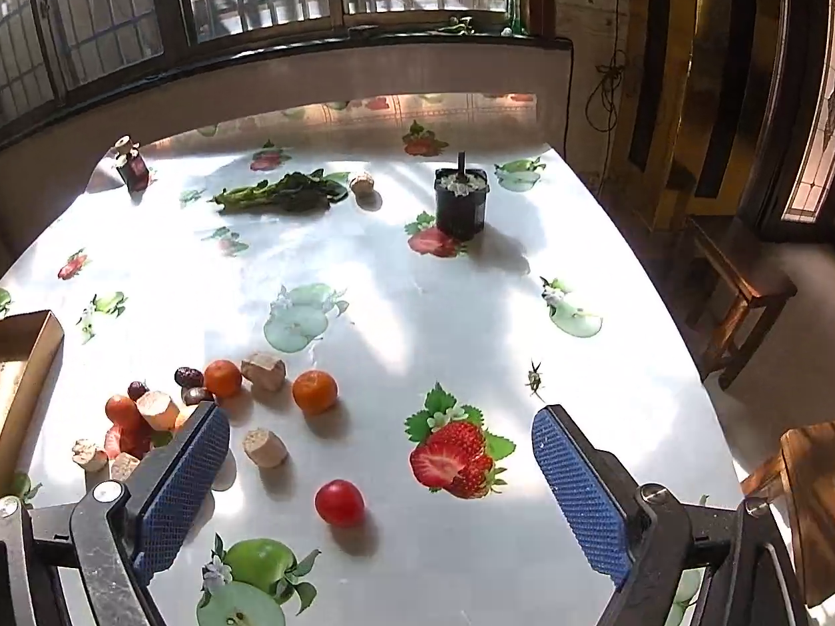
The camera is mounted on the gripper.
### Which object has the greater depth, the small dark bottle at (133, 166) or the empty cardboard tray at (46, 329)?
small dark bottle

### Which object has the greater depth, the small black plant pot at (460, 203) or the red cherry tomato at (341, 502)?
small black plant pot

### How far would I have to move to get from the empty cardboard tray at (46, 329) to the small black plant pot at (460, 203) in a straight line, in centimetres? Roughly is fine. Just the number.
49

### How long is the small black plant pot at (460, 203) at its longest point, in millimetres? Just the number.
101

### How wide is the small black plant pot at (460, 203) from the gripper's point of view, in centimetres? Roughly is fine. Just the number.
6

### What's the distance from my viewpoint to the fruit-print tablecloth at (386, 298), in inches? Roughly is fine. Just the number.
15

